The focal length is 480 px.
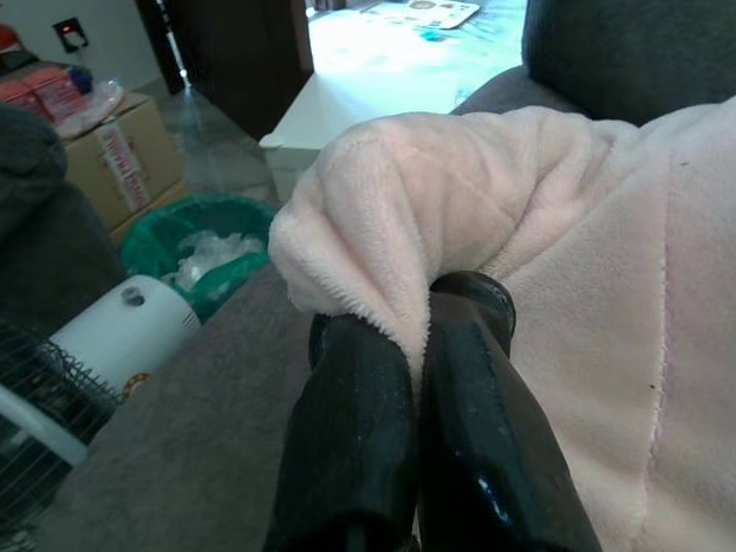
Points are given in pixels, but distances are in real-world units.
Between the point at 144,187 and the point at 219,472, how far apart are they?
2.772 ft

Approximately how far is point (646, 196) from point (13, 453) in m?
0.510

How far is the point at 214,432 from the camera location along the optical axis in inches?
9.38

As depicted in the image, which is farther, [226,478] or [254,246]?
[254,246]

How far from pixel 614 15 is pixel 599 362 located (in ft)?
1.493

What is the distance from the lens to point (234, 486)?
0.727ft

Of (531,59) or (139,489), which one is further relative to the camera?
(531,59)

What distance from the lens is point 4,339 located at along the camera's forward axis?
0.403 meters

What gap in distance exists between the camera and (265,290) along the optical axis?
1.024ft

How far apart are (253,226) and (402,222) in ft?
2.825

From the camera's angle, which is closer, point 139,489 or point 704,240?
point 704,240

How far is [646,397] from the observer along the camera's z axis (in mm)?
91

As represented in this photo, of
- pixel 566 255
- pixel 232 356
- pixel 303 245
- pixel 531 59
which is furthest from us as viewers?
pixel 531 59

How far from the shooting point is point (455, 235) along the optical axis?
0.098 meters

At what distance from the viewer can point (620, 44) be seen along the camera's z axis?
1.420 ft

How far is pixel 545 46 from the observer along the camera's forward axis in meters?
0.494

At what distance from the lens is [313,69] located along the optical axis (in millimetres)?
1084

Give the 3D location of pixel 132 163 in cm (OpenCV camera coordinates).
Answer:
(-44.7, -21.5, 90.3)

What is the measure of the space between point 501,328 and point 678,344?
3.8 cm

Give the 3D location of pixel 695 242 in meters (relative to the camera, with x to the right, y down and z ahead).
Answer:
(0.067, -0.007, 0.096)

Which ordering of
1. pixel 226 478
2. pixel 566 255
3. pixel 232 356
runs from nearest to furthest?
pixel 566 255 → pixel 226 478 → pixel 232 356

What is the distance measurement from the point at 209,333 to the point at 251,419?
0.073m

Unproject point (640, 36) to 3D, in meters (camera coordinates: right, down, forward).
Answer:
(0.244, -0.215, 0.421)
